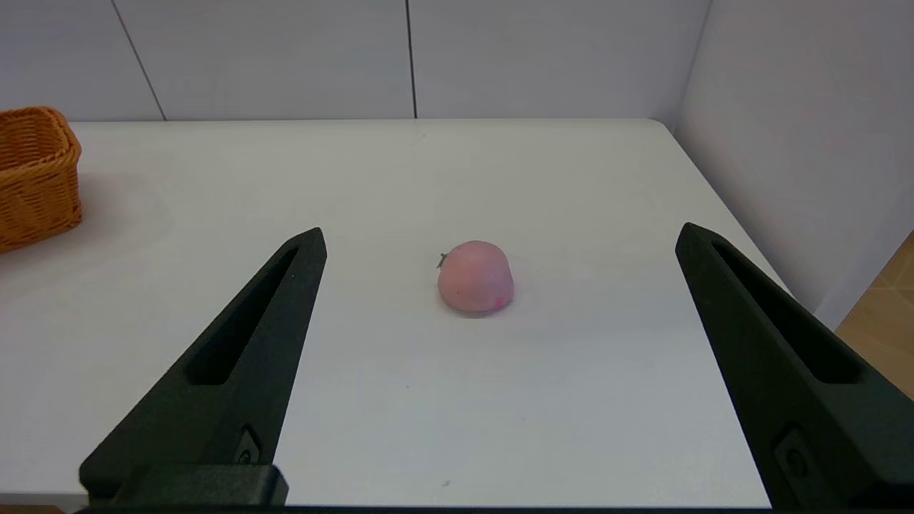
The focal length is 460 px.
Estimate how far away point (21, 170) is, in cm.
41.0
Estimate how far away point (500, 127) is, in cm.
66.0
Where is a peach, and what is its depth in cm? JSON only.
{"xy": [474, 275], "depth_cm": 34.5}
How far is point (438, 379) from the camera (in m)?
0.324
